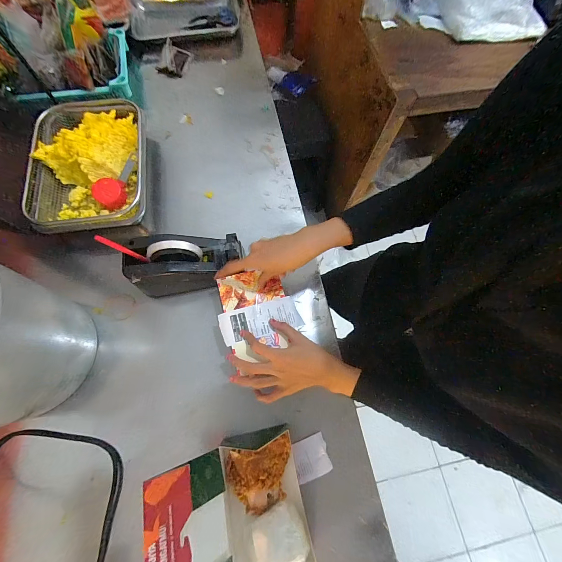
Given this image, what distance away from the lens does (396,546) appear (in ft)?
3.425

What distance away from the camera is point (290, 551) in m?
0.339

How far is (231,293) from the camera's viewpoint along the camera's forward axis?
452 millimetres

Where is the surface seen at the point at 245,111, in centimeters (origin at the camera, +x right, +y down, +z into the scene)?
(-9.0, -43.5, 67.0)

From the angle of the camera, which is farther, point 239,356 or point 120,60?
point 120,60

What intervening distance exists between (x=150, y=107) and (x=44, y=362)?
58.6cm

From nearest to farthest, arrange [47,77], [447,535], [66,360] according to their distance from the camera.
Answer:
1. [66,360]
2. [47,77]
3. [447,535]

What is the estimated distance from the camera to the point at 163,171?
58.6cm

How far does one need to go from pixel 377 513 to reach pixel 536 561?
4.625ft

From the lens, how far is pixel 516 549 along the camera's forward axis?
3.621 ft

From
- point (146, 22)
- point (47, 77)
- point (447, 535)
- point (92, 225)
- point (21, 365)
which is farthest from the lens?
point (447, 535)

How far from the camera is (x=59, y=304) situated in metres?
0.421

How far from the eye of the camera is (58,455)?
1.889 feet

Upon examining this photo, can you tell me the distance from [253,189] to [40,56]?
525mm

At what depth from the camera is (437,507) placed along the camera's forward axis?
1.134 meters

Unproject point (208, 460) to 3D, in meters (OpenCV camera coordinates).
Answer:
(-0.099, 0.246, 0.357)

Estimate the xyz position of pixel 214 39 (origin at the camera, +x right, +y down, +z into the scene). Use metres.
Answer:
(-0.186, -0.676, 0.731)

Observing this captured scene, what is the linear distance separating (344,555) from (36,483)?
0.614 metres

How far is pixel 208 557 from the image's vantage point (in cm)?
31.7

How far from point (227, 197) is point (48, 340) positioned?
404 mm

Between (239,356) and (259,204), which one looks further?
(259,204)

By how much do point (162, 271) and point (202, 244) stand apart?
84mm

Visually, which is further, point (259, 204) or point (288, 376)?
point (259, 204)
